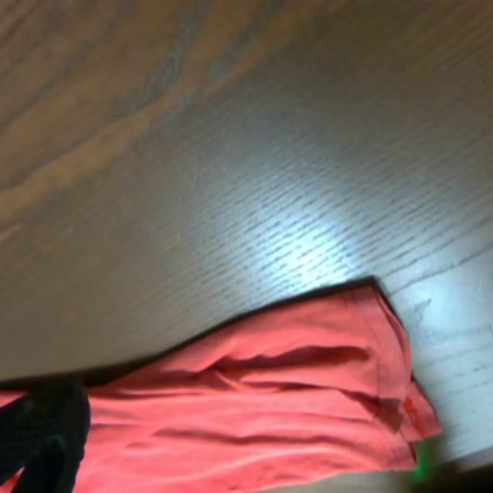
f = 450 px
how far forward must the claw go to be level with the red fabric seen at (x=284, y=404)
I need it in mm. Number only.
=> 179
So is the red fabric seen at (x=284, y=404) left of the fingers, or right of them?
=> left
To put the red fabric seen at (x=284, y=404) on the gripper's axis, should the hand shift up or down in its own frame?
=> down
